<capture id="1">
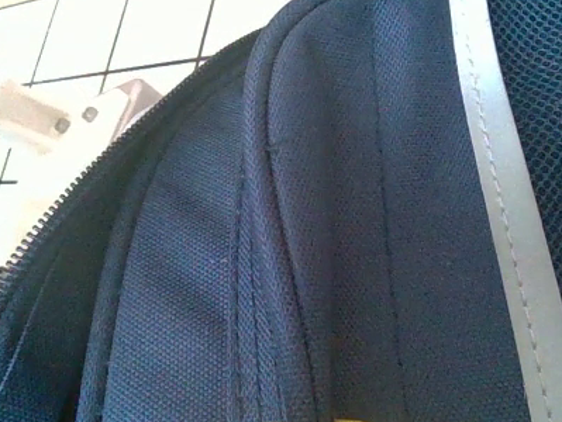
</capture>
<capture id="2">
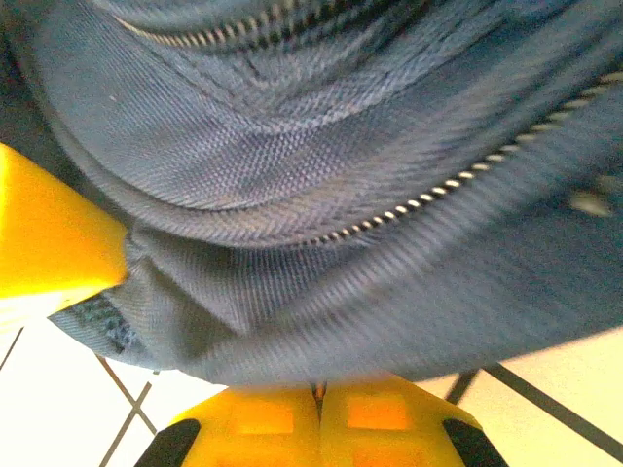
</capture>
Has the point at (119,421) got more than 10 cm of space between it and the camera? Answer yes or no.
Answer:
yes
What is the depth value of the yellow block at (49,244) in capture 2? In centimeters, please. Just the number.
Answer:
8.5
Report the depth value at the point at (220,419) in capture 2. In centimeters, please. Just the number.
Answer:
6.4
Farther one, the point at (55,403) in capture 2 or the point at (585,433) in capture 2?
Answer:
point at (55,403) in capture 2
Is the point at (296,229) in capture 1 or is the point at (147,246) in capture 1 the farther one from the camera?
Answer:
point at (147,246) in capture 1
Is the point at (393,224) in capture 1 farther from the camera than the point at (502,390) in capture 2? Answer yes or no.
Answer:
yes
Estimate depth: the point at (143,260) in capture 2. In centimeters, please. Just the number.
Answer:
9.9
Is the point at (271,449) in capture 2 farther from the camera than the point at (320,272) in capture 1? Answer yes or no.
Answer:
no
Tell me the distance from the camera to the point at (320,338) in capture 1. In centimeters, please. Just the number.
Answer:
9.3
